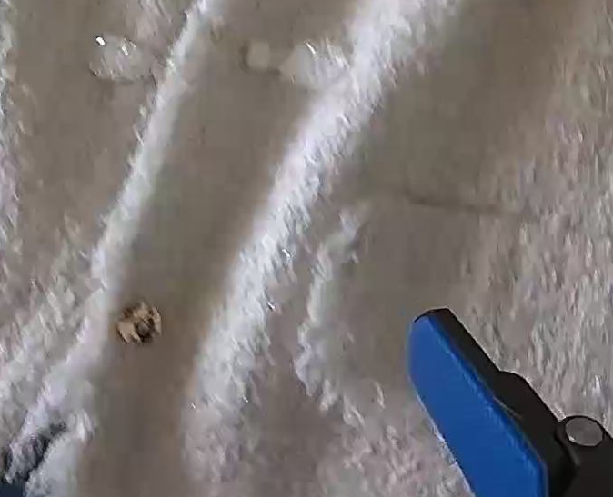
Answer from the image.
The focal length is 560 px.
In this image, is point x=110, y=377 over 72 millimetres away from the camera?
yes

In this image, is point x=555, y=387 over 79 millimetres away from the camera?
yes

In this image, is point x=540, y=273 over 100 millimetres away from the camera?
yes

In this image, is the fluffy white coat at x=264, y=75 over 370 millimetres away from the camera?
no

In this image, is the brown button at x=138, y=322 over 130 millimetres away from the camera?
yes

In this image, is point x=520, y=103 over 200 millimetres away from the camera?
no

